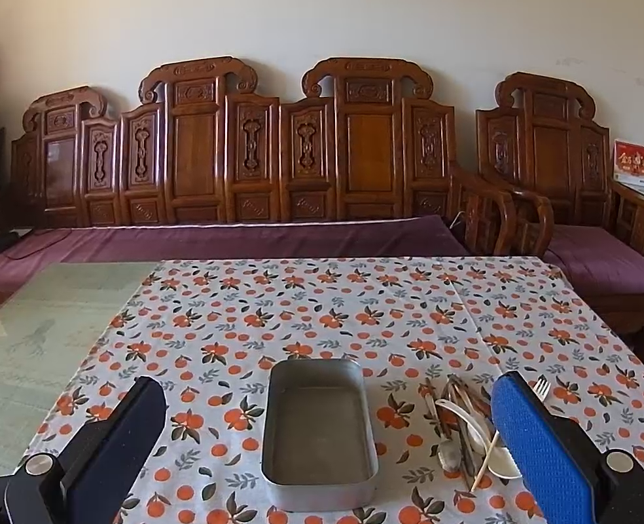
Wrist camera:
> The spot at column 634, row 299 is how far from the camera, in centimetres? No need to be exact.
104 cm
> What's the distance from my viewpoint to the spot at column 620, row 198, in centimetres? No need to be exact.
143 cm
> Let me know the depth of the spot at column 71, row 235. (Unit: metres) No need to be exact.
1.51 m
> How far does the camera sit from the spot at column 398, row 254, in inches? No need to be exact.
50 in
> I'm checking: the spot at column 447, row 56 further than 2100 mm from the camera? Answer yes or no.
no
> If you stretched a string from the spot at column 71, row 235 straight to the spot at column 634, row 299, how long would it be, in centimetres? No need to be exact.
220 cm
